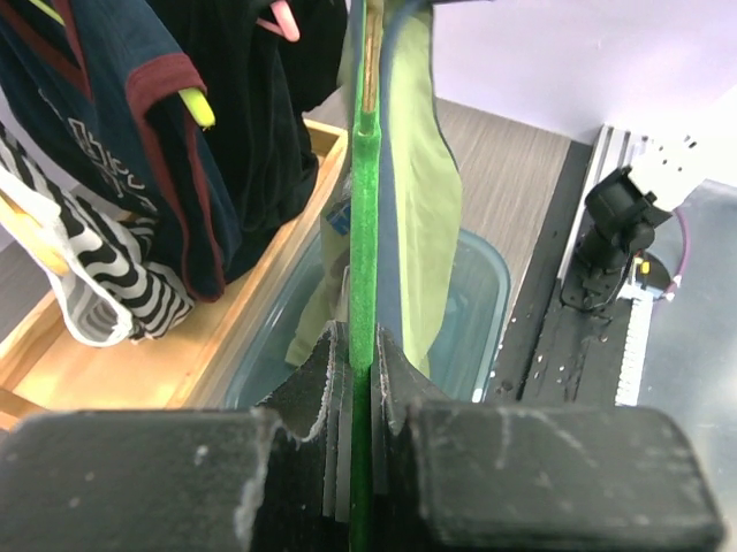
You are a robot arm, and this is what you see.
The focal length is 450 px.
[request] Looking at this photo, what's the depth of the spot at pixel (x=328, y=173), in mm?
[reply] The camera is 685 mm from the spot at pixel (x=328, y=173).
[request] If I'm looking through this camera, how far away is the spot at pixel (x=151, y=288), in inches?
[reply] Depth: 15 in.
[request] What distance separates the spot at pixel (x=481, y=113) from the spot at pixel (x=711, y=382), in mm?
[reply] Close to 564 mm.
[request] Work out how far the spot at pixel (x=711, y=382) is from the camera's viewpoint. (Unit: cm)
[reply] 55 cm, roughly.
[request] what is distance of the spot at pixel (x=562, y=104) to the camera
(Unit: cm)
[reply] Roughly 81 cm from the viewpoint.
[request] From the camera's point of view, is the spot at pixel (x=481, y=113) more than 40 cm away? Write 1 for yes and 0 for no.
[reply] 1
